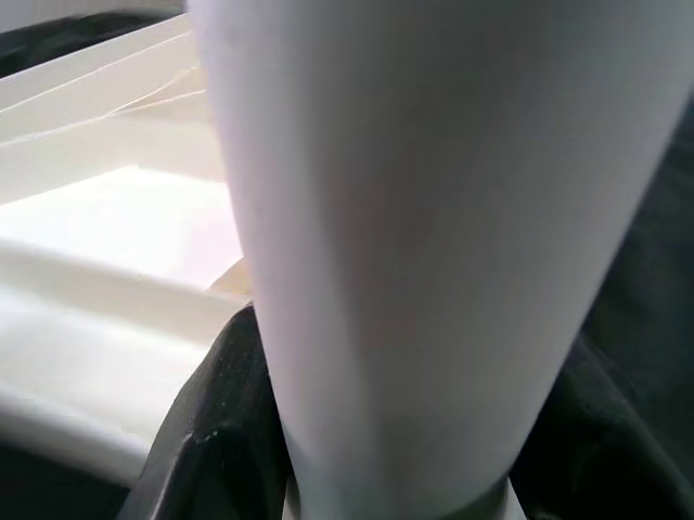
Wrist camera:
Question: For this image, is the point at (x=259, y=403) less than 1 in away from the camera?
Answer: no

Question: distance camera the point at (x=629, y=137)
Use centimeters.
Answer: 4.8 cm

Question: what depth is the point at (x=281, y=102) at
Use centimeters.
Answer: 4.7 cm

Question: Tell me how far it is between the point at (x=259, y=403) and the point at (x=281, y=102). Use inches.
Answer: 1.5 in

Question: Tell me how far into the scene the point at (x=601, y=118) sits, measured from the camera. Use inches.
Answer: 1.8 in

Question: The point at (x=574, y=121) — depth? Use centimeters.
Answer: 4.5 cm

